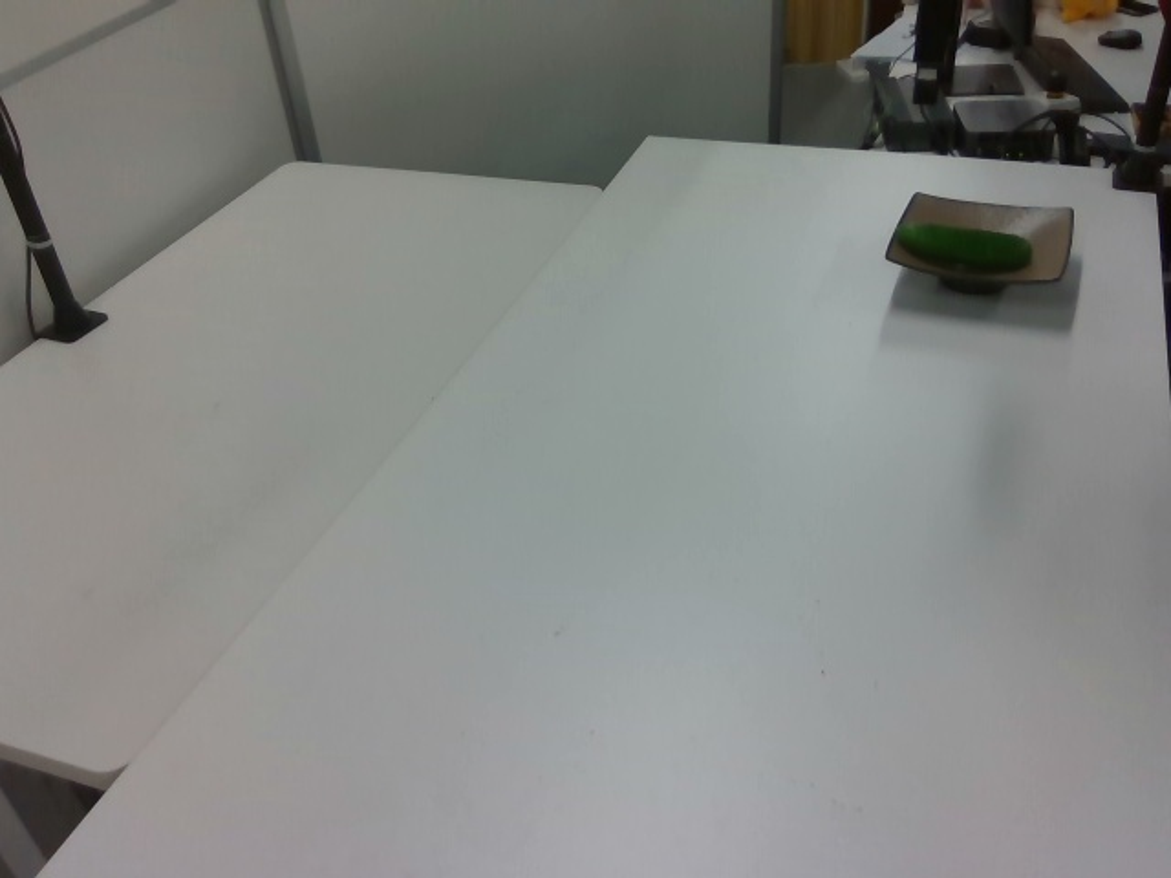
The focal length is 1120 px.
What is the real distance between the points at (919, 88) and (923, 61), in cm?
3.6
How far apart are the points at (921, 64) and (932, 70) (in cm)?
1.2
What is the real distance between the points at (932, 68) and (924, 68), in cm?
0.6
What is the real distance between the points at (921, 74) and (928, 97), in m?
0.024
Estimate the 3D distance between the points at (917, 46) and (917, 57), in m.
0.010
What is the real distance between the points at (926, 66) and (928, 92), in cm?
2.5
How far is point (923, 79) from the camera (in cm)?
103.1
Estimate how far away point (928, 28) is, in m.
0.990
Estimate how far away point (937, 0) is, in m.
0.977
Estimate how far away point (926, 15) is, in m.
0.985
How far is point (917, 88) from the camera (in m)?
1.038
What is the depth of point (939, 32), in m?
0.988
